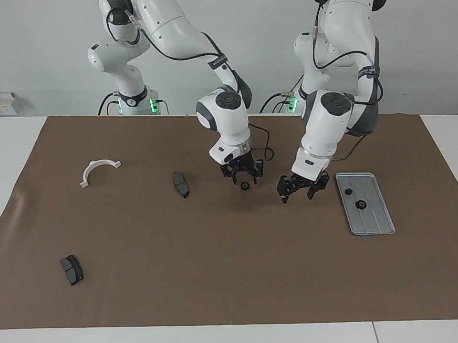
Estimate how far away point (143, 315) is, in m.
0.788
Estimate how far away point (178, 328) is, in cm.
77.4
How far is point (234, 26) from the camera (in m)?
1.585
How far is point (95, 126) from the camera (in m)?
1.200
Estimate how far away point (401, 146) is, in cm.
115.9
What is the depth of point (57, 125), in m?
1.198
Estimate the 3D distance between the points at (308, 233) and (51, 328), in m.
0.772
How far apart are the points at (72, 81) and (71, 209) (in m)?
1.175
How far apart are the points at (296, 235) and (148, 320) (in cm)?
49.5
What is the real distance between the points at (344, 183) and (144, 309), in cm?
76.7
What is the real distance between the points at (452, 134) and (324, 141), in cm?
89.2
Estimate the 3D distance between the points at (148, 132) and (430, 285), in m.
1.084
